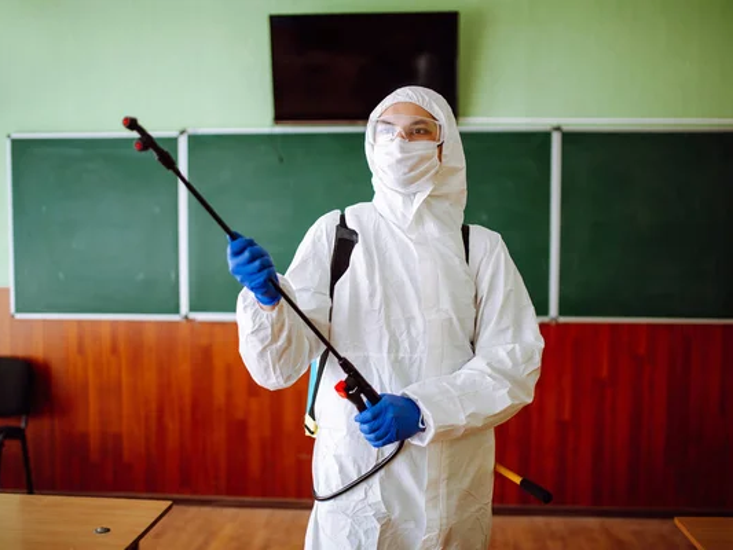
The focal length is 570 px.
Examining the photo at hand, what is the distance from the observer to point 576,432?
2.81m

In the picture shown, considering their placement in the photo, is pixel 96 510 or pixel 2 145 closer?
pixel 96 510

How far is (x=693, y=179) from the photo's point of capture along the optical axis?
2.72 meters

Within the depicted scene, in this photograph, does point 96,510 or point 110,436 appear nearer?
point 96,510

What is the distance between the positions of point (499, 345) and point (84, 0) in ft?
9.36

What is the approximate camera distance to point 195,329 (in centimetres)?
292

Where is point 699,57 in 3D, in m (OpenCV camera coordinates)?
(1.60, -1.05, 2.71)

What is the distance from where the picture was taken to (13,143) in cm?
296

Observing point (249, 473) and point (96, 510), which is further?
point (249, 473)

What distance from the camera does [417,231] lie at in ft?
4.29

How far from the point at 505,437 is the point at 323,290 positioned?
192 centimetres

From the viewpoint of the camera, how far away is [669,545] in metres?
2.56

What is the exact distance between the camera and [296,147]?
283 centimetres

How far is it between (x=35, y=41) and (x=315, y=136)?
1532 millimetres

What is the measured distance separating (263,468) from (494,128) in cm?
206

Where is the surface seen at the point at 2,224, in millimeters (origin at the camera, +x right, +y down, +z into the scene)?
(-1900, -262, 3006)

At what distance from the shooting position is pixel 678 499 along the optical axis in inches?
110

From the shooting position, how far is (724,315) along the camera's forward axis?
2.75 m

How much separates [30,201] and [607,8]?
3.04 meters

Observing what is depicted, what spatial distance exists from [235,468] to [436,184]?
2160 mm

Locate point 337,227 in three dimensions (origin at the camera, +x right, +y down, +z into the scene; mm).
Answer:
(-66, -109, 1307)
